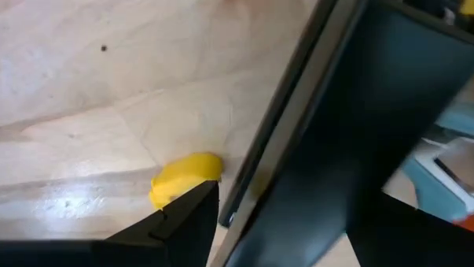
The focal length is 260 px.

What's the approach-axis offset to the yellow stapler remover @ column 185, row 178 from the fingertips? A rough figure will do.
About 2cm
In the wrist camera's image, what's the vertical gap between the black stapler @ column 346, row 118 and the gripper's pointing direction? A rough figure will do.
Up by 4cm
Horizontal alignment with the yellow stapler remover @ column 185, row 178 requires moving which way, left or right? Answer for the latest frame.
Left
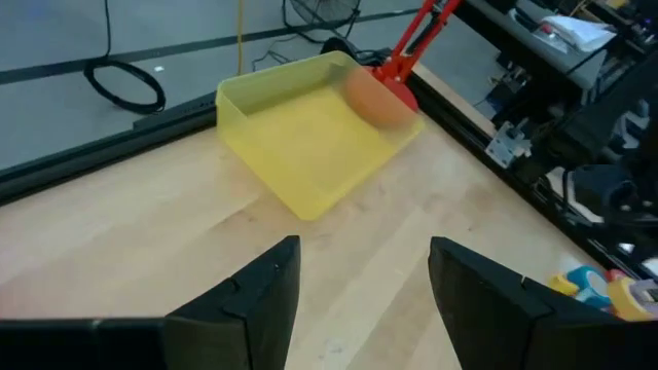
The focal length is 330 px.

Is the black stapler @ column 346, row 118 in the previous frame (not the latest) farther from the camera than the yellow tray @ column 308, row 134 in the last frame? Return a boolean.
False
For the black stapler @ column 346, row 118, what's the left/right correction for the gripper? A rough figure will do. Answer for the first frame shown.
Right by 1cm
